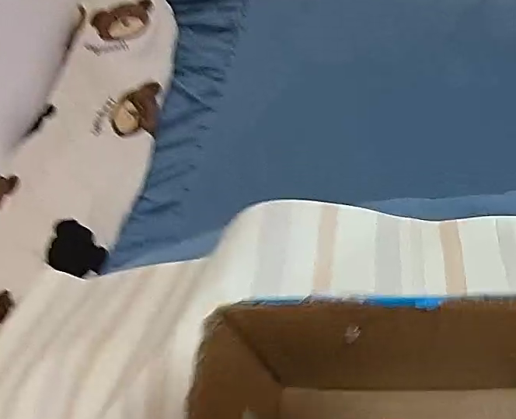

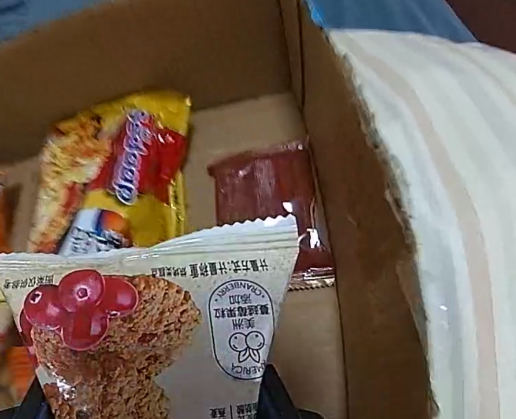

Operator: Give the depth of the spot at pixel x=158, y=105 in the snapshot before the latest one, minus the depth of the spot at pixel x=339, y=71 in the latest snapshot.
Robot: 91.4 cm
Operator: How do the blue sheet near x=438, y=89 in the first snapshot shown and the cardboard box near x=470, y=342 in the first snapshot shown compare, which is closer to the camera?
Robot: the cardboard box
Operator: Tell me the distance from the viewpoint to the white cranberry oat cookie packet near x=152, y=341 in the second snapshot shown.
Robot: 9.0 cm
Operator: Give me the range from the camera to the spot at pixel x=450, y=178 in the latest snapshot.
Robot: 24.4 cm
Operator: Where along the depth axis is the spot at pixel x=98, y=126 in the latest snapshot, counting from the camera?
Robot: 24.9 cm
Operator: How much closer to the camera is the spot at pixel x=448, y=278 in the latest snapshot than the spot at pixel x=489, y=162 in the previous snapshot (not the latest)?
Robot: 53.8 cm
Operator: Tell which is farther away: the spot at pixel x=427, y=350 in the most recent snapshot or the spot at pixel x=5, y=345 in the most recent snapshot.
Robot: the spot at pixel x=5, y=345 in the most recent snapshot
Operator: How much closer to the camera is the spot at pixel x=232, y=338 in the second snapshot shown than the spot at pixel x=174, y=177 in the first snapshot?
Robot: 84.9 cm
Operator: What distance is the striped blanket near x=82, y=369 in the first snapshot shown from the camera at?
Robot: 30.9 cm
